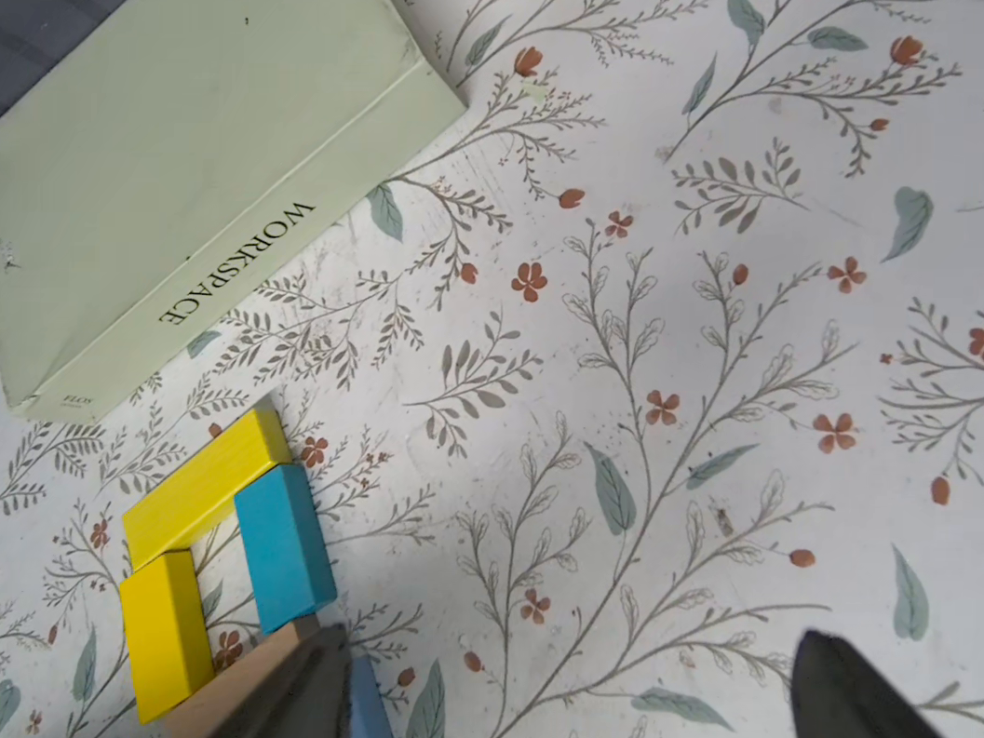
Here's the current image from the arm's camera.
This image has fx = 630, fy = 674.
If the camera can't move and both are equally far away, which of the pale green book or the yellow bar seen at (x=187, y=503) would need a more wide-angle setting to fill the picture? the pale green book
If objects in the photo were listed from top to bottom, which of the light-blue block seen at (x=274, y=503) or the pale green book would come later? the light-blue block
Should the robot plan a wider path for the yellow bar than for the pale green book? no
